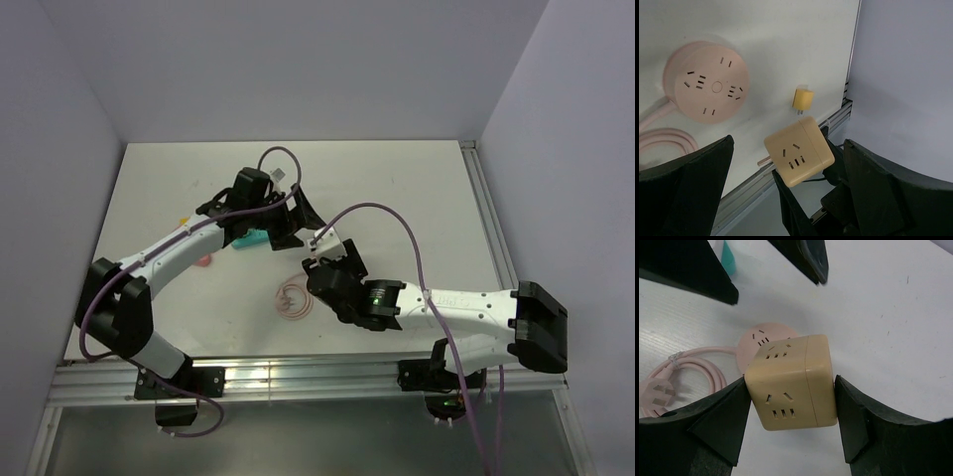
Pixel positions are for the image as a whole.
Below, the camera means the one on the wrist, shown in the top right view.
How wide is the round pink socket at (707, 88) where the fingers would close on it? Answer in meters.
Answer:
0.103 m
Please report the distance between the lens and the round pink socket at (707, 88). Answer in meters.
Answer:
0.231 m
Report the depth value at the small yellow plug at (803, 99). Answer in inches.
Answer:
16.6 in
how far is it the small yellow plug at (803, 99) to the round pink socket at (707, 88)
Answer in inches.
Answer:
8.9 in
